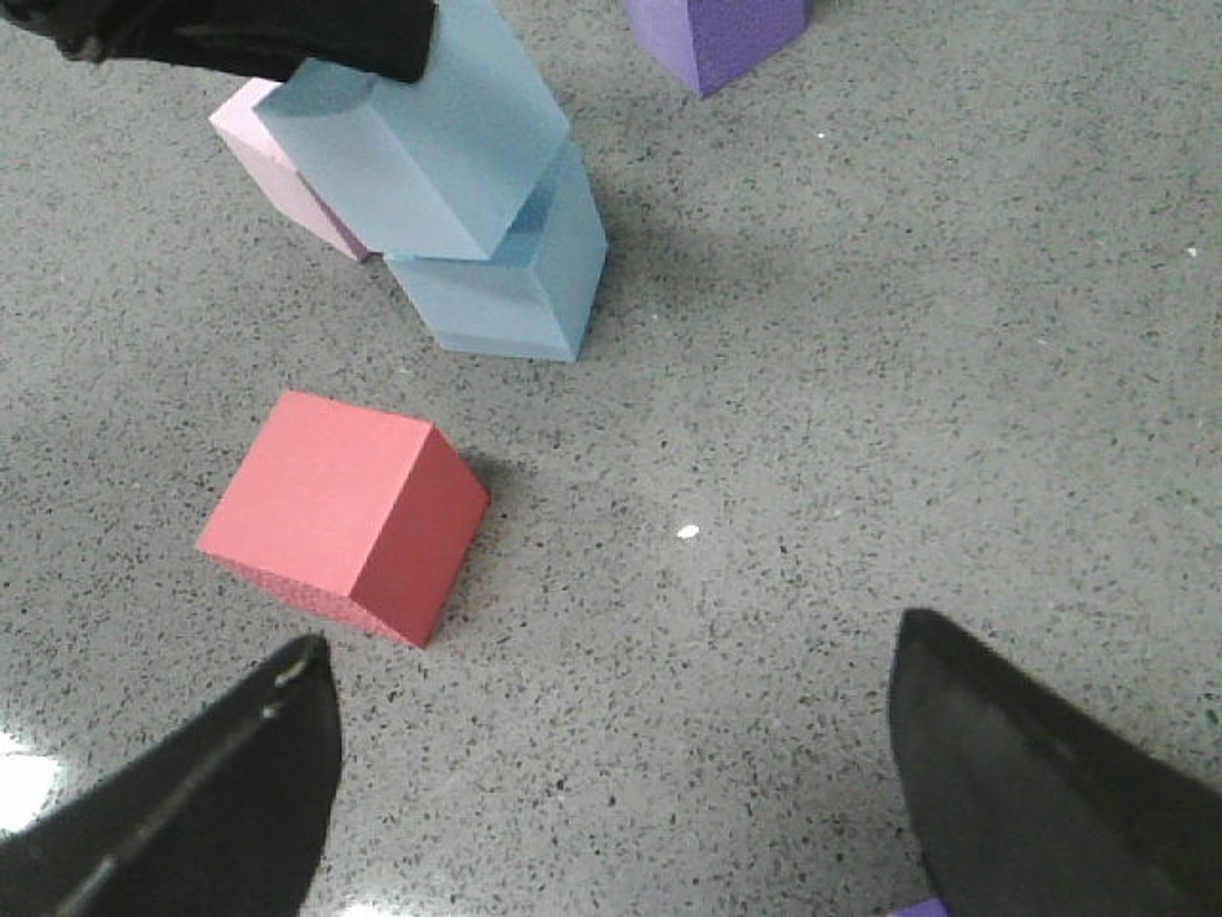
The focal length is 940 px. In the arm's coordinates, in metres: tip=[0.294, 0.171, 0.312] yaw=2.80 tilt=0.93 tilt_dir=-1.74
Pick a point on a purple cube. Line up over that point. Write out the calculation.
Purple cube: at (707, 39)
Spot straight below the gripper: (777, 884)
Error right in the picture ~ 0.009 m, ignoring height (the point only appears left of the landing spot because of the viewpoint)
Error up in the picture ~ 0.328 m
Picture right, in the arm's axes = (cos(yaw), sin(yaw)) = (cos(2.80), sin(2.80)) = (-0.942, 0.335)
Picture up, in the arm's axes = (-sin(yaw), cos(yaw)) = (-0.335, -0.942)
Move = error right * picture right + error up * picture up = 0.009 * (-0.942, 0.335) + 0.328 * (-0.335, -0.942) = (-0.118, -0.306) m
New position = tip + move = (0.294, 0.171) + (-0.118, -0.306) = (0.176, -0.135) m
Distance to move = sqrt((-0.118)**2 + (-0.306)**2) = 0.328 m
Lined up already (within 0.02 m)? 0.328 >= 0.02, so no
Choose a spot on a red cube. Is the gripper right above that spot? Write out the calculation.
Red cube: at (350, 511)
Spot straight below the gripper: (777, 884)
Error right in the picture ~ -0.117 m
Error up in the picture ~ 0.104 m
Picture right, in the arm's axes = (cos(yaw), sin(yaw)) = (cos(2.80), sin(2.80)) = (-0.942, 0.335)
Picture up, in the arm's axes = (-sin(yaw), cos(yaw)) = (-0.335, -0.942)
Move = error right * picture right + error up * picture up = -0.117 * (-0.942, 0.335) + 0.104 * (-0.335, -0.942) = (0.075, -0.137) m
New position = tip + move = (0.294, 0.171) + (0.075, -0.137) = (0.369, 0.034) m
Distance to move = sqrt(0.075**2 + (-0.137)**2) = 0.156 m
Lined up (within 0.02 m)? 0.156 >= 0.02, so no
